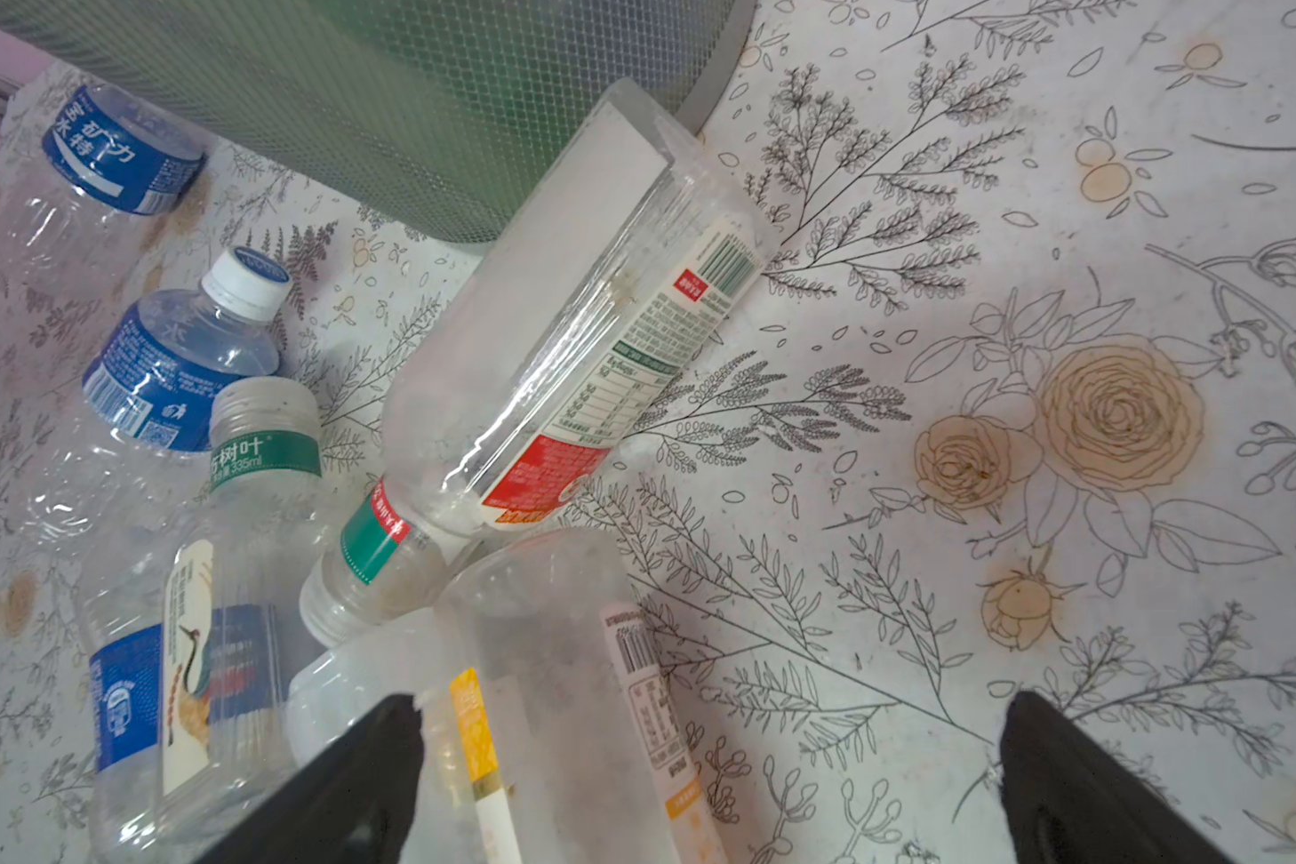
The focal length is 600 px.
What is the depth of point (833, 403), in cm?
19.7
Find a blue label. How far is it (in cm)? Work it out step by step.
Pixel: (138, 179)
Endpoints: (94, 198), (132, 134)
Apparent span = √((132 − 94)² + (198 − 134)²) = 74 px
True span ≈ 4.4 cm
Depth = focal length × true span ÷ apparent span = 600 × 4.4 ÷ 74 = 35.7 cm
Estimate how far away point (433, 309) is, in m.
0.287
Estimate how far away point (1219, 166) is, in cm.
16.8
